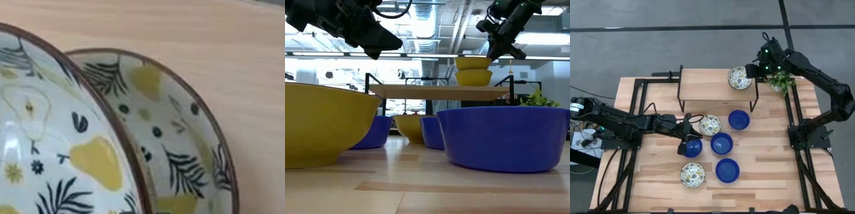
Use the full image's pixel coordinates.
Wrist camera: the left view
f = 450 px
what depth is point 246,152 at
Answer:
199 mm.
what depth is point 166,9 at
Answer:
230 mm.
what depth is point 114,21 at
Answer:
240 mm.
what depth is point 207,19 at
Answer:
220 mm.
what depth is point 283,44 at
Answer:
204 mm.
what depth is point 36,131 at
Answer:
137 mm.
